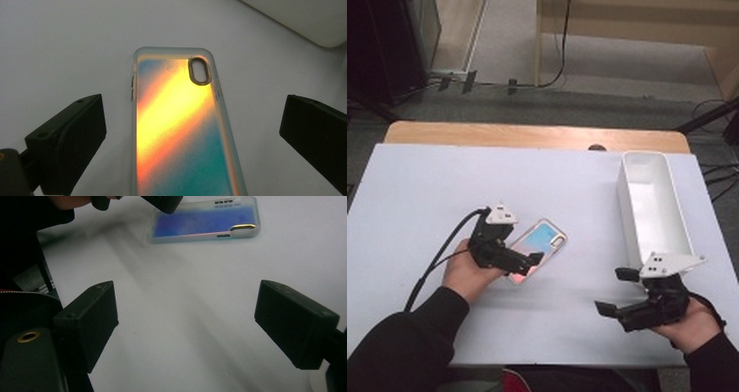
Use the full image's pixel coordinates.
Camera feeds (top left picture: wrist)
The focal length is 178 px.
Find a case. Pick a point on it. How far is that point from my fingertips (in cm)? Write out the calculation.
Where the fingertips would meet: at (189, 101), depth ≈ 11.2 cm
Case: at (180, 126), depth ≈ 13.9 cm
Ahead = object depth - fingertip depth = 13.9 - 11.2 = 2.7 cm
Right of the fingertips ≈ -0.4 cm
Down from the fingertips ≈ 2.0 cm
Total distance = sqrt(ahead^2 + right^2 + down^2) = sqrt(2.7^2 + (-0.4)^2 + 2.0^2) = 3.4 cm
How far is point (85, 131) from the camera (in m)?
0.074
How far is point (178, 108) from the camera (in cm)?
14.7
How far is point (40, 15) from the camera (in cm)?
17.6
